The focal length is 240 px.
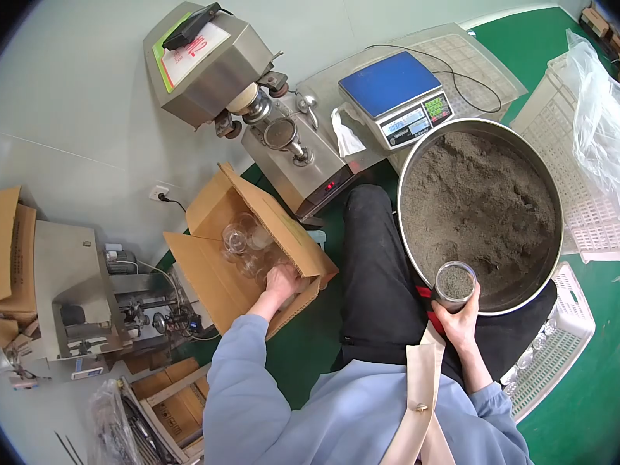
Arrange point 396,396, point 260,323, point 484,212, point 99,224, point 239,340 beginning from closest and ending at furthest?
point 396,396 < point 239,340 < point 260,323 < point 484,212 < point 99,224

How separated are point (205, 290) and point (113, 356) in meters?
0.606

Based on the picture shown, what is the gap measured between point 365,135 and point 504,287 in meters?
0.673

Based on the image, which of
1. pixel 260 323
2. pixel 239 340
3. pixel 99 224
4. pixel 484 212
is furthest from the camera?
pixel 99 224

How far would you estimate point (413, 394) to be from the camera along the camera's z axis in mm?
274

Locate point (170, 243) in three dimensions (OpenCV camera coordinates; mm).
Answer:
(-414, 28, 626)

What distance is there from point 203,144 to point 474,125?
110.4 centimetres

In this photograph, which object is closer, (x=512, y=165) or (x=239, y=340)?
(x=239, y=340)

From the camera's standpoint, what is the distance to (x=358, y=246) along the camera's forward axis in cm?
49.7

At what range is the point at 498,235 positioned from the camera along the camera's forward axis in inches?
22.95

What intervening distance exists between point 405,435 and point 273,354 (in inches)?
47.50

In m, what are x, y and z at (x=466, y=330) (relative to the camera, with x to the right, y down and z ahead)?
(0.309, 0.191, 0.370)

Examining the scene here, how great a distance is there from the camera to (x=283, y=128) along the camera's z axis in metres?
0.602

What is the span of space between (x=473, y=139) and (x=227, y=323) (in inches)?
34.72

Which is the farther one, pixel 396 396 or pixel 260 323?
pixel 260 323

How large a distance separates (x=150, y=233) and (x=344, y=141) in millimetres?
1163

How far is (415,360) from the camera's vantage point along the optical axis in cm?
36.0

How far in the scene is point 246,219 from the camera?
2.897ft

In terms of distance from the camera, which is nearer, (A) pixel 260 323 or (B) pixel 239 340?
(B) pixel 239 340

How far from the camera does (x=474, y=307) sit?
14.66 inches

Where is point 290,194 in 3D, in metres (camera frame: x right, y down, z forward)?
(-0.067, -0.130, 0.805)

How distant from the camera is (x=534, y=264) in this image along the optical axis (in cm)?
47.8

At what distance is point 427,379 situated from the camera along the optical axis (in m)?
0.295
